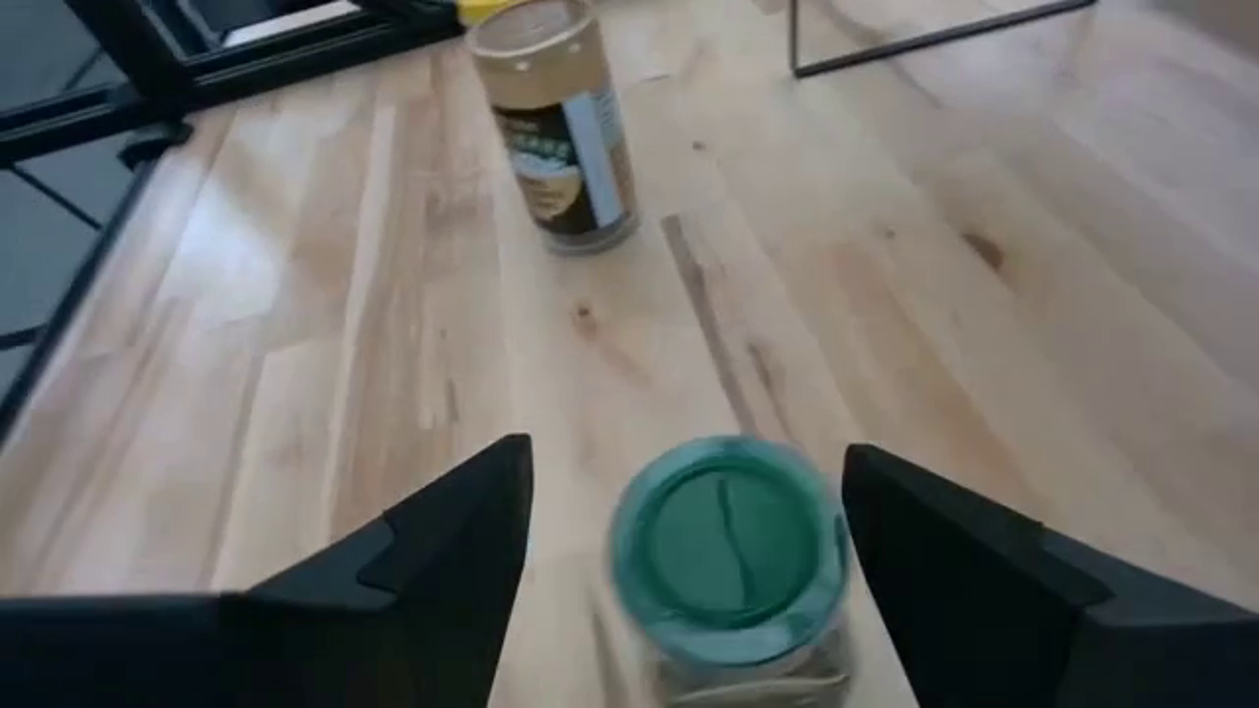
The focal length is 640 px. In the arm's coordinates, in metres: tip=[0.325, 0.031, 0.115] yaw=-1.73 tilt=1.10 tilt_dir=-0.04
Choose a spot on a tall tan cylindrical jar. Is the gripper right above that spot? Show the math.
Tall tan cylindrical jar: at (536, 42)
Going straight down, the gripper lands at: (753, 673)
Gap right in the picture ≈ -0.058 m
Gap up in the picture ≈ 0.229 m
Picture right, in the arm's axes = (cos(yaw), sin(yaw)) = (cos(-1.73), sin(-1.73)) = (-0.159, -0.987)
Picture up, in the arm's axes = (-sin(yaw), cos(yaw)) = (0.987, -0.159)
Move = gap right × picture right + gap up × picture up = -0.058 × (-0.159, -0.987) + 0.229 × (0.987, -0.159) = (0.235, 0.021) m
New position = tip + move = (0.325, 0.031) + (0.235, 0.021) = (0.560, 0.052) m
Distance to move = √(0.235² + 0.021²) = 0.236 m
Lined up (within 0.02 m)? 0.236 ≥ 0.02, so no
